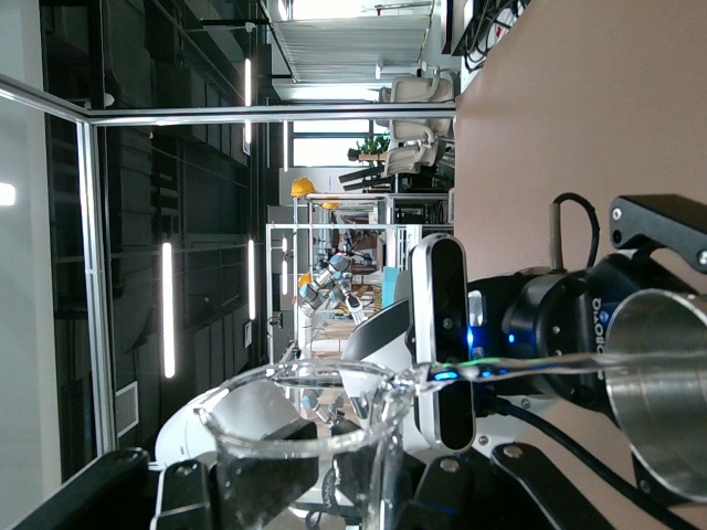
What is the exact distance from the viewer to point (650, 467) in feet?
0.531

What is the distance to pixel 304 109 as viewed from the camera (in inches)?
52.37

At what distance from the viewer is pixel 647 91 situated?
0.425m

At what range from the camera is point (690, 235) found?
0.503 feet

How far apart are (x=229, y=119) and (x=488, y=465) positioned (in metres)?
1.401

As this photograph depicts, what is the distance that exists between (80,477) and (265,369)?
59 millimetres

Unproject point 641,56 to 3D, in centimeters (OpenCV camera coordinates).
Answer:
(29.3, -21.6, 43.4)

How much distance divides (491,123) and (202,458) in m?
0.969

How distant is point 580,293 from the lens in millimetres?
219

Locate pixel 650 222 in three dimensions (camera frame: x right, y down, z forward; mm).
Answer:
(120, -18, 173)

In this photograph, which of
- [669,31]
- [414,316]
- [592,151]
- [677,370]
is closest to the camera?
[677,370]

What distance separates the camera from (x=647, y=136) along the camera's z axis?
42.5 centimetres

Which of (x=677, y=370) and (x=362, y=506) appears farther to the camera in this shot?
(x=677, y=370)

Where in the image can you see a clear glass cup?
(310,443)

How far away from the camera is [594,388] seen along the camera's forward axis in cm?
20.4

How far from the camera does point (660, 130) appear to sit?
1.334ft

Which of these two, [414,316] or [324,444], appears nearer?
[324,444]

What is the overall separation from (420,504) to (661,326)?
0.432 ft
